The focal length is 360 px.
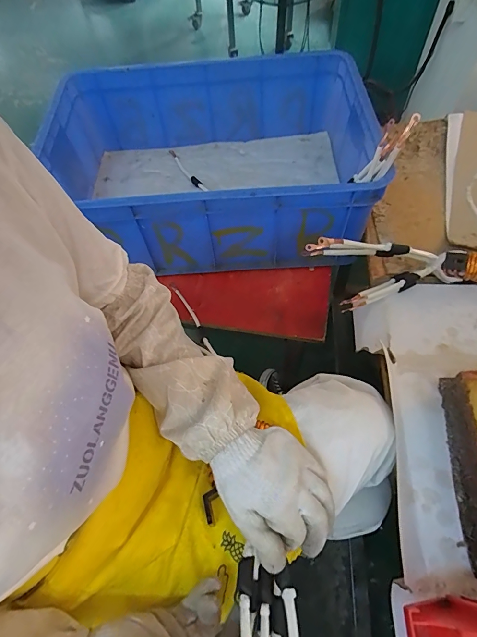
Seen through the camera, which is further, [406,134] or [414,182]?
[414,182]

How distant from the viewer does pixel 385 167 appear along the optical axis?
0.577 metres

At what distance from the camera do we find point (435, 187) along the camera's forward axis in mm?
749

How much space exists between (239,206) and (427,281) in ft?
1.127

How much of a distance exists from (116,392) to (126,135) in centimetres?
80.5

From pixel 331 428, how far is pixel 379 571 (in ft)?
2.943

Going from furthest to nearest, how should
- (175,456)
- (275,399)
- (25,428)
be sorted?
(275,399), (175,456), (25,428)

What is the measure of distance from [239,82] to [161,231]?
0.428m

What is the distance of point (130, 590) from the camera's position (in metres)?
0.371

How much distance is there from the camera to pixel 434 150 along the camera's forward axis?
2.653 ft

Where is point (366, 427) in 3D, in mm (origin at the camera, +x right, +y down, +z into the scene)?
(154, 131, 438)

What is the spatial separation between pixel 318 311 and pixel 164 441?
0.378m

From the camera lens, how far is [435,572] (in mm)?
404

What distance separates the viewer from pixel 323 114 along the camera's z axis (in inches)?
32.45

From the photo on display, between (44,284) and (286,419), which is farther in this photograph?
(286,419)

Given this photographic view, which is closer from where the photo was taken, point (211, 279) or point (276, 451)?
point (276, 451)

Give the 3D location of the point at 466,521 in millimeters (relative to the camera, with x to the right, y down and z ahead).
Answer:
(265, 236, 425)

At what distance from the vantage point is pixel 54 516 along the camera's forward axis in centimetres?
23.8

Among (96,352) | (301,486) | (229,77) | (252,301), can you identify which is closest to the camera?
(96,352)

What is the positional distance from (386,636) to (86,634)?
38.64 inches

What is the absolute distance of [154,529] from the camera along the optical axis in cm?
38.0

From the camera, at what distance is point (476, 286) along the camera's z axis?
0.587m

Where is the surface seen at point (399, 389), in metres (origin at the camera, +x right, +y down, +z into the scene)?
(0.225, 0.099, 0.509)
